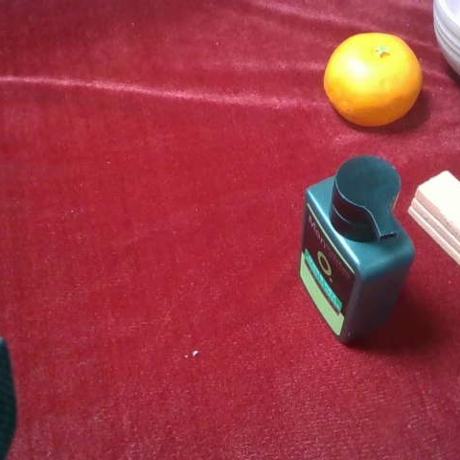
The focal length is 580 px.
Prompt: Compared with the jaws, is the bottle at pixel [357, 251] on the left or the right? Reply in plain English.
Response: I'm going with right.

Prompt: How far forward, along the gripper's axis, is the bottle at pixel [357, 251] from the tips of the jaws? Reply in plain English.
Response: Around 6.7 in forward.

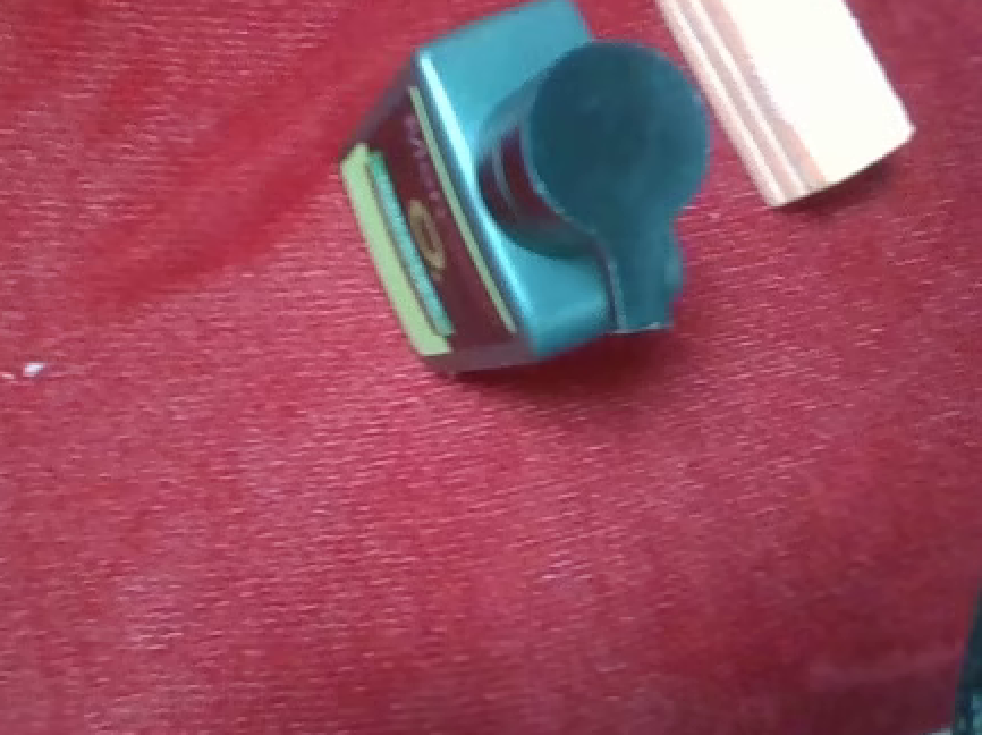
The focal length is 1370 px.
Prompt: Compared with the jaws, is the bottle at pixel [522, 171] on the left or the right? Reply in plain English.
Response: I'm going with right.

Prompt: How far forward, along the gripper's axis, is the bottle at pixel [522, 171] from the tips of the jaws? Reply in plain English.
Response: Around 4.3 in forward.

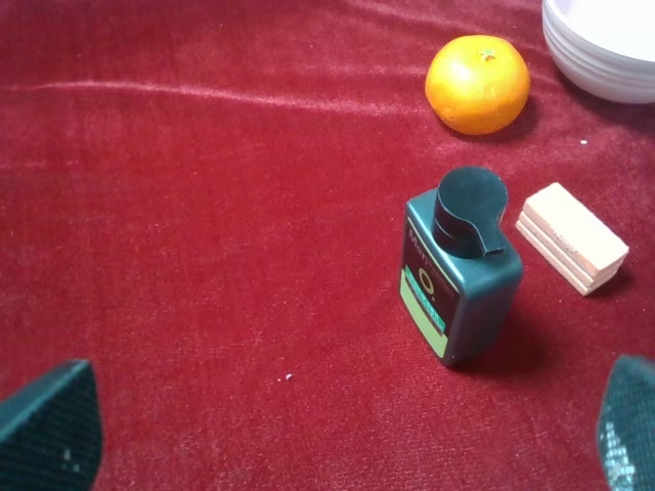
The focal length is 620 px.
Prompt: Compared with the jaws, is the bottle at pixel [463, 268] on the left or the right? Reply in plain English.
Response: I'm going with right.

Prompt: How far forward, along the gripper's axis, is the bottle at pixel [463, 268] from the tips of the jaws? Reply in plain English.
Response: Around 6.7 in forward.

